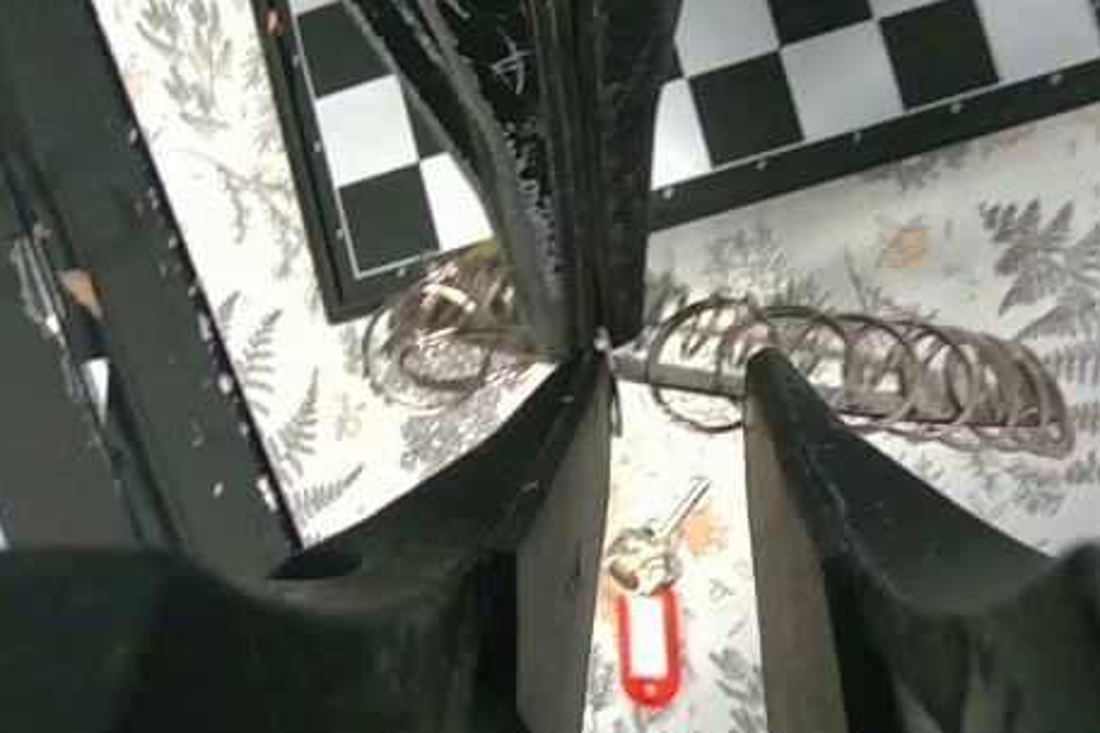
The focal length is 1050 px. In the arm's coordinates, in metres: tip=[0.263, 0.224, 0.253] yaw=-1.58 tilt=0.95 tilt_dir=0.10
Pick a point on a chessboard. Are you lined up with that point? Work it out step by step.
Chessboard: pixel (908, 18)
Where the gripper would land if lowered vertically: (787, 333)
Error right in the picture ~ 0.046 m
Error up in the picture ~ 0.111 m
Picture right, in the arm's axes = (cos(yaw), sin(yaw)) = (cos(-1.58), sin(-1.58)) = (-0.009, -1.000)
Picture up, in the arm's axes = (-sin(yaw), cos(yaw)) = (1.000, -0.009)
Move = error right * picture right + error up * picture up = 0.046 * (-0.009, -1.000) + 0.111 * (1.000, -0.009) = (0.111, -0.047) m
Goal = tip + move = (0.263, 0.224) + (0.111, -0.047) = (0.374, 0.177) m
Distance to move = sqrt(0.111**2 + (-0.047)**2) = 0.121 m
Lined up (within 0.02 m)? 0.121 >= 0.02, so no
